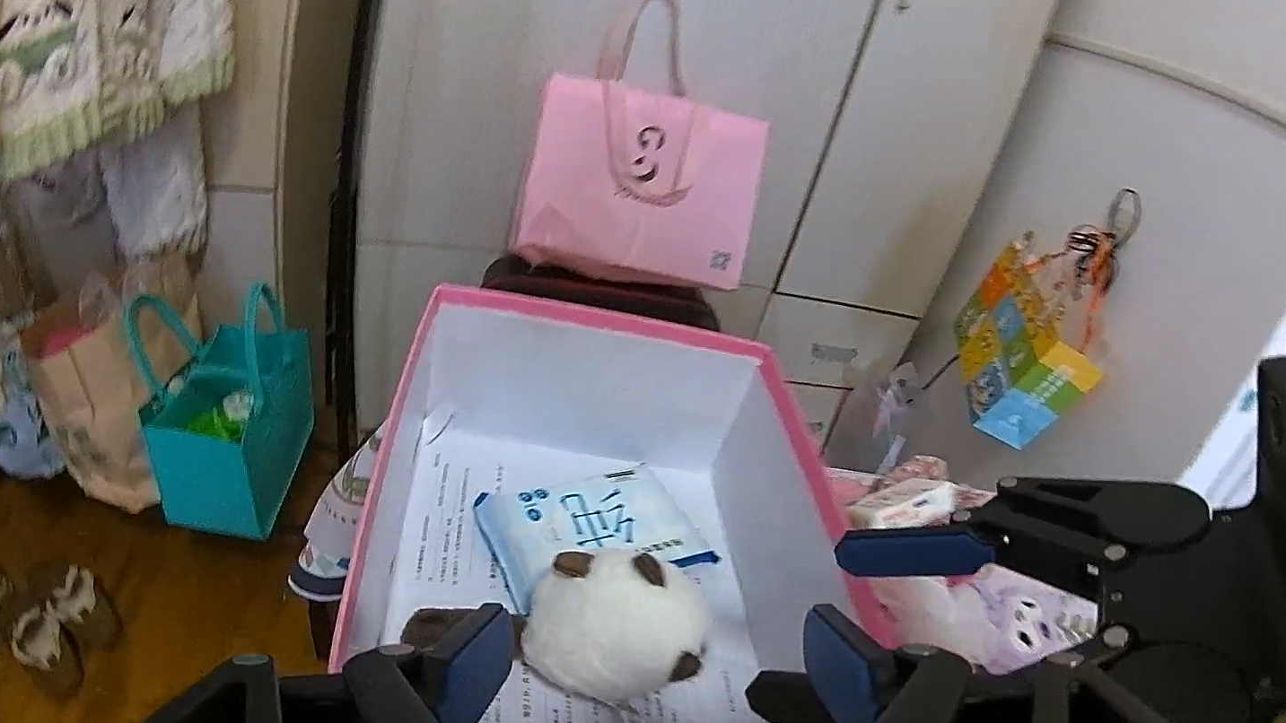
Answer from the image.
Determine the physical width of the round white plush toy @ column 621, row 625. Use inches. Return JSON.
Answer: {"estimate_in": 3.2}
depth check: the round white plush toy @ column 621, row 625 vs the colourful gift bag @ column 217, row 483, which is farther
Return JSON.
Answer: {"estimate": "colourful gift bag"}
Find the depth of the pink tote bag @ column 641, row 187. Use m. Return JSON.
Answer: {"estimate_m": 0.853}
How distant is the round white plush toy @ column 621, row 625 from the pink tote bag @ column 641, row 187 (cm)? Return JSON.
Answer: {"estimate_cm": 72.2}
